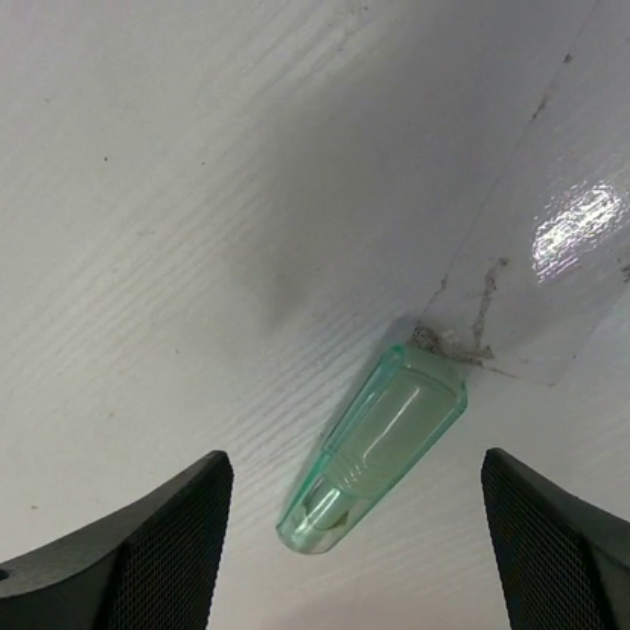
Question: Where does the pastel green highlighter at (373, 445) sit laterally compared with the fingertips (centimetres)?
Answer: Right by 0.5 cm.

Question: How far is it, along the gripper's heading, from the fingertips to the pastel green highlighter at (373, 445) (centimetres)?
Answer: 1.3 cm.

